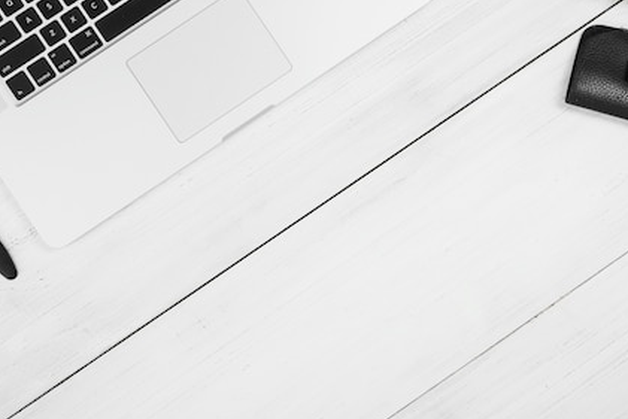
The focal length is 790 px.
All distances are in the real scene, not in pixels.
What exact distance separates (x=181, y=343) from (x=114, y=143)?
0.21 meters

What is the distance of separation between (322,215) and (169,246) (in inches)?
6.1

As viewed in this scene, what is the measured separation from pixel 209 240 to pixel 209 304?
0.06 metres

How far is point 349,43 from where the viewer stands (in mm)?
737

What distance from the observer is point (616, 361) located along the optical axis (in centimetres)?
77

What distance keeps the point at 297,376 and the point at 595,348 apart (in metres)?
0.30

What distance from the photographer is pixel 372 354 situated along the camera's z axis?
778 mm

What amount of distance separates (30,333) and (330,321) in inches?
11.5

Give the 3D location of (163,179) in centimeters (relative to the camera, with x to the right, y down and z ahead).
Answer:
(-14, -3, 74)

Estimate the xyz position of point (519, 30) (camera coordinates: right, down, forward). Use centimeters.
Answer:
(20, -18, 76)

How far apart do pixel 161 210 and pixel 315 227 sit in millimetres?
151

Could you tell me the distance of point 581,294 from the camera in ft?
2.51

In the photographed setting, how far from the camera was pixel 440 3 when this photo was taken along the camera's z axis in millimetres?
766

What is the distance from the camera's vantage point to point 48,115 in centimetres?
72

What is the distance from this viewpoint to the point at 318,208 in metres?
0.78

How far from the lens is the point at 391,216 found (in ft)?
2.54

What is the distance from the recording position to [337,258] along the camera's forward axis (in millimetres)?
776

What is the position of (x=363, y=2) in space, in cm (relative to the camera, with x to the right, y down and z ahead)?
(5, -19, 73)
